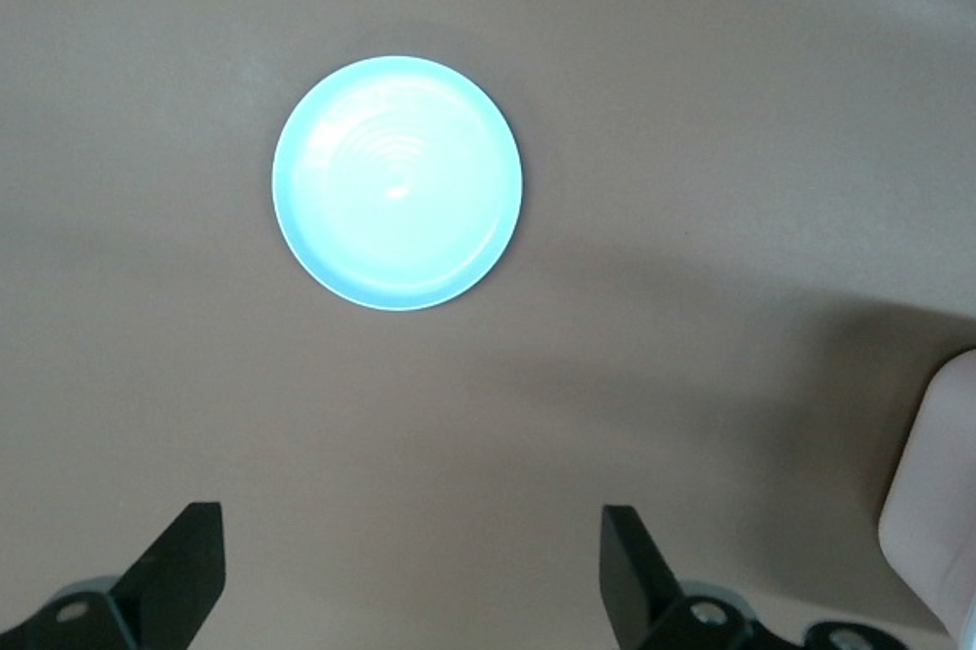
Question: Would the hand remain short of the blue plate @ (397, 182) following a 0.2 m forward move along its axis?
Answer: yes

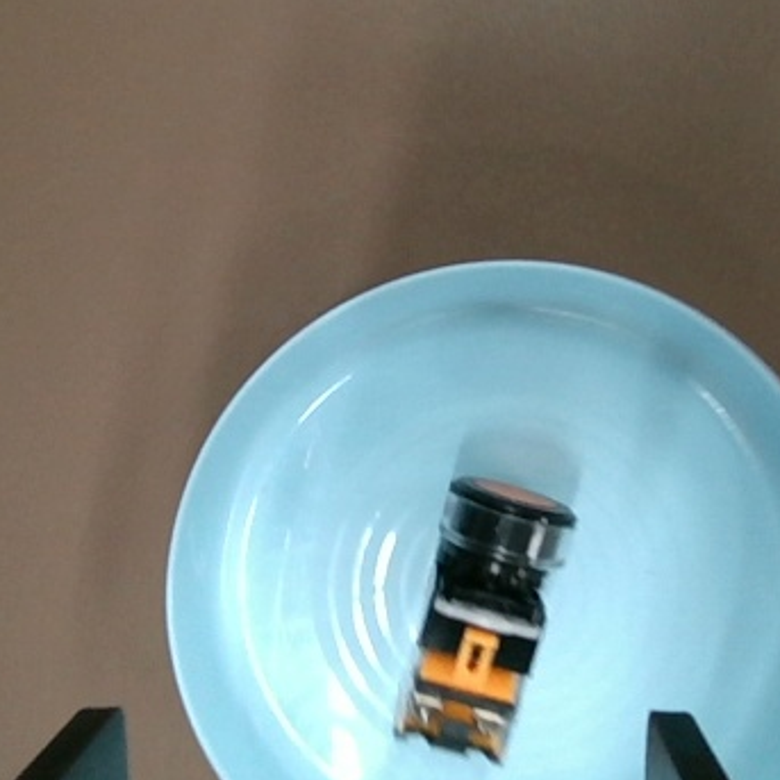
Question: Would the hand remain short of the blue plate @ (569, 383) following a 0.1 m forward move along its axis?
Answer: no

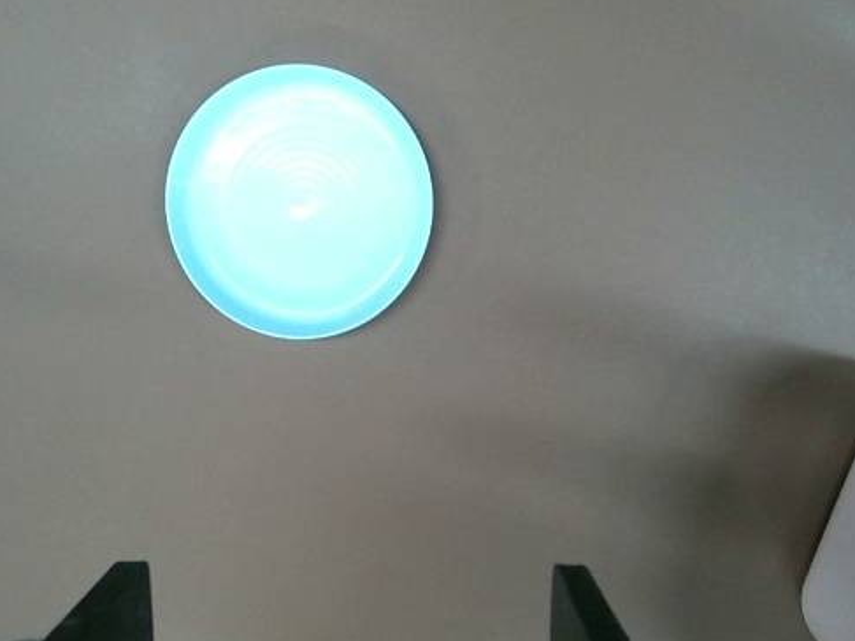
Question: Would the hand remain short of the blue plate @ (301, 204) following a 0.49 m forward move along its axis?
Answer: no

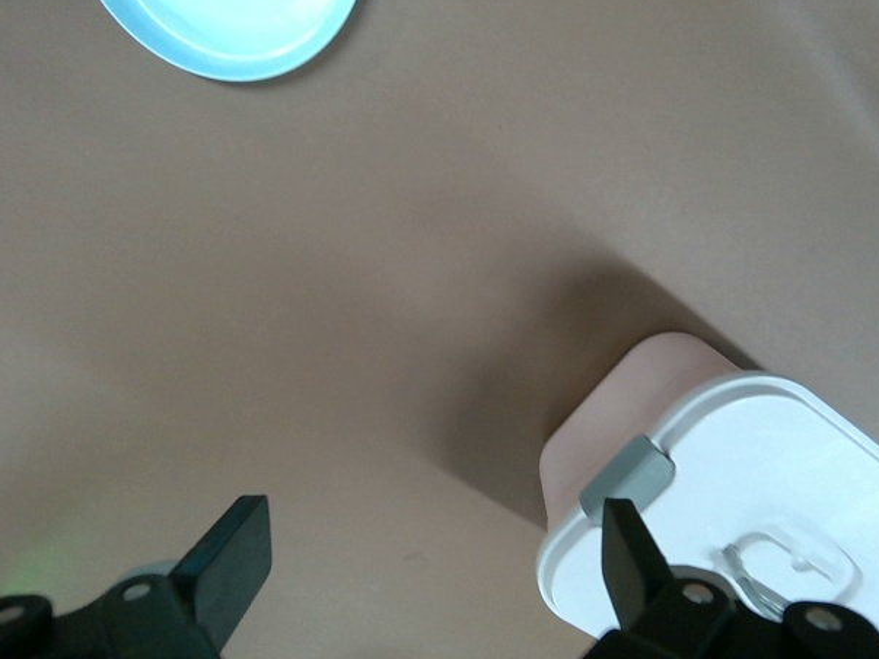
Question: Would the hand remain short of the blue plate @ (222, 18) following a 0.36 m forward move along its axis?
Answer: no

